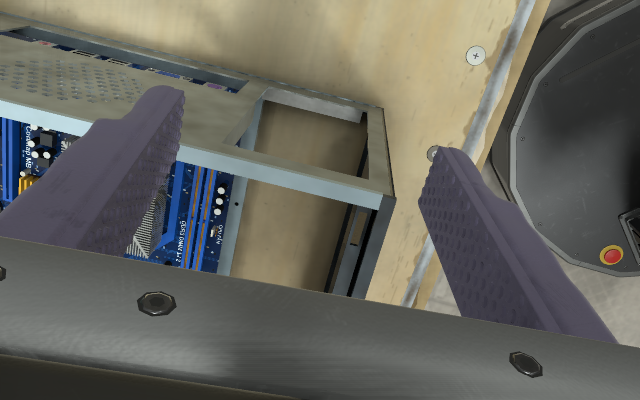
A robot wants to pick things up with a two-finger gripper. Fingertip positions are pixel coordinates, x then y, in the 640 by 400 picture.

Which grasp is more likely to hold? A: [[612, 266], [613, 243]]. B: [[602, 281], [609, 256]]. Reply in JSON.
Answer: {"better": "A", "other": "finger_hits_object"}

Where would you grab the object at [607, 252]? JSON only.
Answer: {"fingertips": [[611, 244], [611, 266]]}

